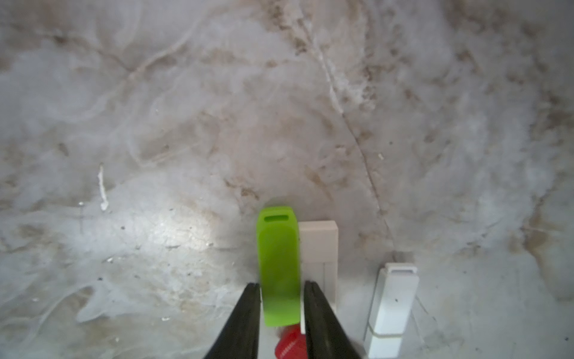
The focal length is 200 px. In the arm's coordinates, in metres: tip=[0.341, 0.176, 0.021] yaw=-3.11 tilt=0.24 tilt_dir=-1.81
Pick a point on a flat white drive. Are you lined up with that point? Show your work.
Flat white drive: at (319, 239)
Spot straight below the gripper: (284, 293)
Offset right in the picture ≈ 0.016 m
Offset up in the picture ≈ 0.025 m
Picture right, in the arm's axes = (cos(yaw), sin(yaw)) = (cos(-3.11), sin(-3.11)) = (-1.000, -0.032)
Picture up, in the arm's axes = (-sin(yaw), cos(yaw)) = (0.032, -1.000)
Move = offset right * picture right + offset up * picture up = 0.016 * (-1.000, -0.032) + 0.025 * (0.032, -1.000) = (-0.015, -0.026) m
Target = tip + move = (0.341, 0.176) + (-0.015, -0.026) = (0.326, 0.150) m
Length of the move = sqrt((-0.015)^2 + (-0.026)^2) = 0.030 m
Lined up (within 0.02 m)? 0.030 >= 0.02, so no
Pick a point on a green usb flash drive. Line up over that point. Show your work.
Green usb flash drive: at (278, 264)
Spot straight below the gripper: (284, 293)
Offset right in the picture ≈ -0.002 m
Offset up in the picture ≈ 0.017 m
Picture right, in the arm's axes = (cos(yaw), sin(yaw)) = (cos(-3.11), sin(-3.11)) = (-1.000, -0.032)
Picture up, in the arm's axes = (-sin(yaw), cos(yaw)) = (0.032, -1.000)
Move = offset right * picture right + offset up * picture up = -0.002 * (-1.000, -0.032) + 0.017 * (0.032, -1.000) = (0.003, -0.017) m
Target = tip + move = (0.341, 0.176) + (0.003, -0.017) = (0.344, 0.159) m
Length of the move = sqrt(0.003^2 + (-0.017)^2) = 0.017 m
Lined up before the move (within 0.02 m)? 0.017 < 0.02, so yes
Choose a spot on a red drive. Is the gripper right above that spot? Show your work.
Red drive: at (288, 343)
Spot straight below the gripper: (284, 293)
Offset right in the picture ≈ 0.003 m
Offset up in the picture ≈ -0.031 m
Picture right, in the arm's axes = (cos(yaw), sin(yaw)) = (cos(-3.11), sin(-3.11)) = (-1.000, -0.032)
Picture up, in the arm's axes = (-sin(yaw), cos(yaw)) = (0.032, -1.000)
Move = offset right * picture right + offset up * picture up = 0.003 * (-1.000, -0.032) + (-0.031) * (0.032, -1.000) = (-0.004, 0.031) m
Target = tip + move = (0.341, 0.176) + (-0.004, 0.031) = (0.337, 0.207) m
Length of the move = sqrt((-0.004)^2 + 0.031^2) = 0.031 m
Lined up (within 0.02 m)? 0.031 >= 0.02, so no
